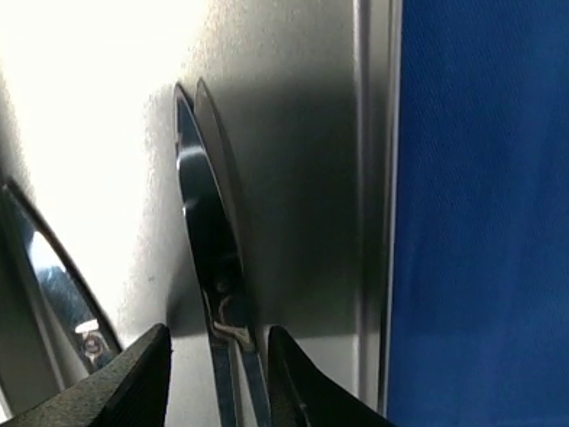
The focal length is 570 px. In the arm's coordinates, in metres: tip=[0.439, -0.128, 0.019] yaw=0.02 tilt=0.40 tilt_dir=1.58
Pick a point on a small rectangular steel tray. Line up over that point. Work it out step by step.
Small rectangular steel tray: pixel (28, 48)
Going straight down, the gripper lands at: (218, 325)
Offset right in the picture ≈ -0.040 m
Offset up in the picture ≈ 0.071 m
Picture right, in the arm's axes = (cos(yaw), sin(yaw)) = (cos(0.02), sin(0.02)) = (1.000, 0.020)
Picture up, in the arm's axes = (-sin(yaw), cos(yaw)) = (-0.020, 1.000)
Move = offset right × picture right + offset up × picture up = -0.040 × (1.000, 0.020) + 0.071 × (-0.020, 1.000) = (-0.041, 0.070) m
New position = tip + move = (0.439, -0.128) + (-0.041, 0.070) = (0.398, -0.058) m
Length of the move = √((-0.041)² + 0.070²) = 0.081 m
Lined up to begin with (within 0.02 m)? 0.081 ≥ 0.02, so no
